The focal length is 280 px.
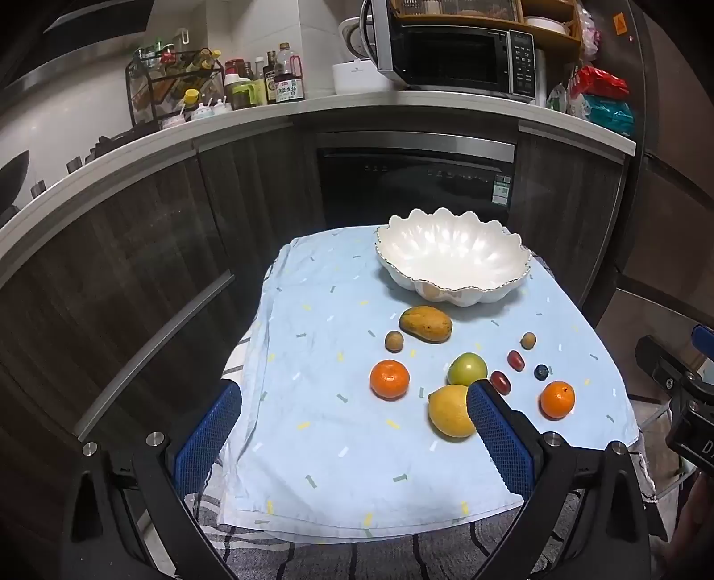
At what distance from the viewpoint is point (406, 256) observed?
1.708 feet

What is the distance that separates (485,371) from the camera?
286mm

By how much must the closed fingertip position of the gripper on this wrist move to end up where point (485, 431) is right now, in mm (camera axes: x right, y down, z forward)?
(50, 13, -44)

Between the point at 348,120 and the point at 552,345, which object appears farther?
the point at 348,120

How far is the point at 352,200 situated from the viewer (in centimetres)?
83.7

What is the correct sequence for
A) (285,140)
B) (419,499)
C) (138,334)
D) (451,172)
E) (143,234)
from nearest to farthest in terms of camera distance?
(419,499) → (143,234) → (138,334) → (451,172) → (285,140)

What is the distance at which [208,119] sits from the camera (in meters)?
0.431

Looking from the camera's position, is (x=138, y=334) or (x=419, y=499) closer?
(x=419, y=499)

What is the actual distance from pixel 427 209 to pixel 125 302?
2.605ft

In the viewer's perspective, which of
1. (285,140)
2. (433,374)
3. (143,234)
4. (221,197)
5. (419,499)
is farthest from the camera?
(285,140)

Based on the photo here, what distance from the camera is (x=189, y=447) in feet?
0.202

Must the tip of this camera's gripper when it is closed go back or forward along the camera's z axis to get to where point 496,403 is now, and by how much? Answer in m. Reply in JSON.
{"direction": "back", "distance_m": 0.046}

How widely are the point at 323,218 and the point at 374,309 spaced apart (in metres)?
0.598

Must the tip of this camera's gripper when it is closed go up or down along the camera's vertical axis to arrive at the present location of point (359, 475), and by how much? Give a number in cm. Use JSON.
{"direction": "down", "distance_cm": 13.9}

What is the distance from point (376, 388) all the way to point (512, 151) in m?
0.644

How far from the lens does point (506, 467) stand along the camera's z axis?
0.224 feet

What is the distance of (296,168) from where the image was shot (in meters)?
0.779

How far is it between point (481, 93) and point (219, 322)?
1.046m

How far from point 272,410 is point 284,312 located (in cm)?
17.5

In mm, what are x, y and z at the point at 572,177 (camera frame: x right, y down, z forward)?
(555, -321, 478)

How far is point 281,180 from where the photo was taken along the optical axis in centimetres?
73.7

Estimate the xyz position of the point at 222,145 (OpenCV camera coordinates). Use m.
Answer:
(-0.307, -0.369, 0.512)

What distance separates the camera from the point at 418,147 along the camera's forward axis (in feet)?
2.088

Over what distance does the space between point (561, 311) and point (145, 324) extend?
80.4 cm

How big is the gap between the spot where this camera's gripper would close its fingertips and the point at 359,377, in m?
0.215

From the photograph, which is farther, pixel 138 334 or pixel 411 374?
pixel 138 334

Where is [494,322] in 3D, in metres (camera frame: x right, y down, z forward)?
(0.218, 0.028, 0.387)
